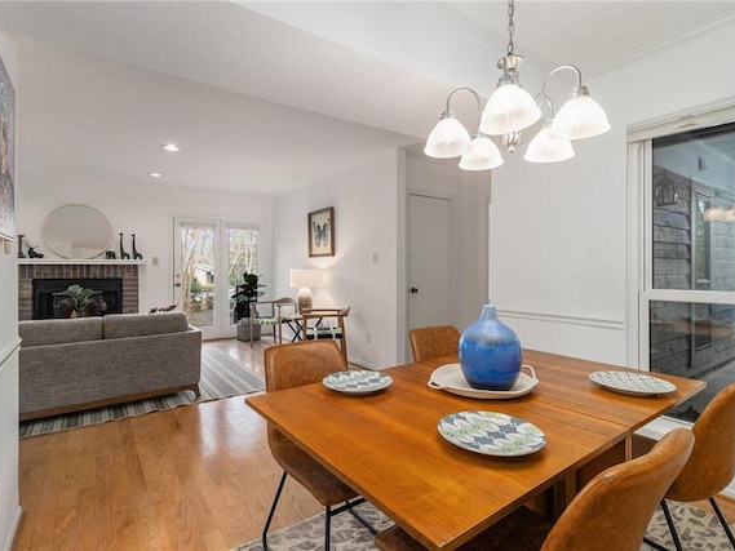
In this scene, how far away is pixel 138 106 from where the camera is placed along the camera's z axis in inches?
115

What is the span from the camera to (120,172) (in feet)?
16.1

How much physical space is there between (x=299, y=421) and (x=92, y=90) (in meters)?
2.93

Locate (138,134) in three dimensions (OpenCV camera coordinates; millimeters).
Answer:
(-2184, -1341, 3550)

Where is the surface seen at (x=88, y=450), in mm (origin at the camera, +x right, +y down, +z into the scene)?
(-1798, 1131, 2383)

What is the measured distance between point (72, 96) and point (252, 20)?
2164 millimetres

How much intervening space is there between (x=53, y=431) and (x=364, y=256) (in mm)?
3156

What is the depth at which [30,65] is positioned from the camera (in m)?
2.32

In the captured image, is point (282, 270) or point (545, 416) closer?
point (545, 416)

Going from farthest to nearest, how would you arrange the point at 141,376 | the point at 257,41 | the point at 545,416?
the point at 141,376
the point at 257,41
the point at 545,416

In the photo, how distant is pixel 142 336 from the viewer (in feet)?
10.1

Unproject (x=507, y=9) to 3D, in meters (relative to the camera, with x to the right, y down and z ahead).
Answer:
(0.70, -1.34, 1.94)

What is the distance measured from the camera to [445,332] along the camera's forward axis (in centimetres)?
228

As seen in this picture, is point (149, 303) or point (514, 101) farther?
point (149, 303)

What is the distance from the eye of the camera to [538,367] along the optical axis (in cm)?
175

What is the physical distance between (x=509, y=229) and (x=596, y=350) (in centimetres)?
105

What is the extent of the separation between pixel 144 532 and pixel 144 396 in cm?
174

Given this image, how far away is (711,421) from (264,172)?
4822 mm

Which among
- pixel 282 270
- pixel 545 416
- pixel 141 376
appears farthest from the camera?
pixel 282 270

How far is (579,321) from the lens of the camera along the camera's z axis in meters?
2.61

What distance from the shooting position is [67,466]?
2.20 m

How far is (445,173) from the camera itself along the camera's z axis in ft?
15.3

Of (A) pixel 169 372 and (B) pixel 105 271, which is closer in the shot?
(A) pixel 169 372
